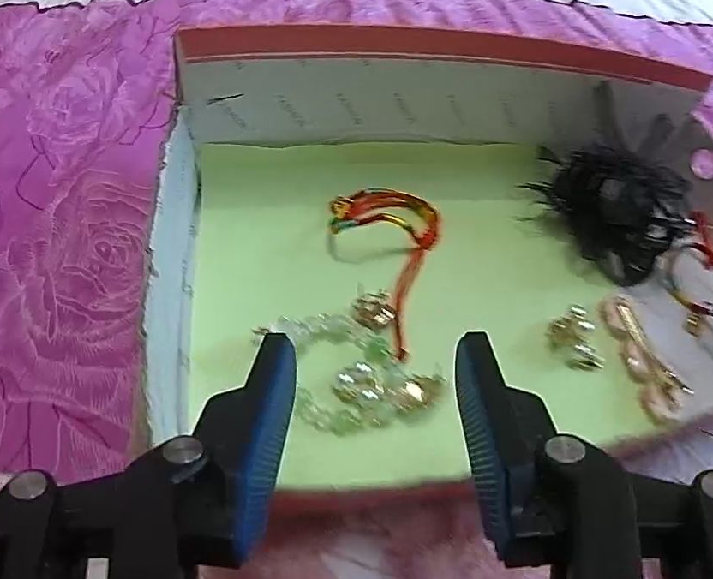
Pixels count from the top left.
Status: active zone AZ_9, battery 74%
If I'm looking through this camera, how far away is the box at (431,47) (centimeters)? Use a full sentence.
The box at (431,47) appears at a camera distance of 19.9cm.
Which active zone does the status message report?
The status message reports active zone AZ_9.
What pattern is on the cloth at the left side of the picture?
Large rose flowers
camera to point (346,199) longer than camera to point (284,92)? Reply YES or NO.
YES
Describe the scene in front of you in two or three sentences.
A shallow open container with a green-yellow base sits on floral fabric. Inside it are small accessories, including beaded jewelry, a red cord bracelet, a fluffy black item and a pinkish clip with gold trim. Your two gripper fingers reach in from the bottom of the view.
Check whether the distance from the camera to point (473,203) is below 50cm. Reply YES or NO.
YES
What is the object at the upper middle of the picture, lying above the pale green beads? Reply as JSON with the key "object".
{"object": "braided cord bracelet"}
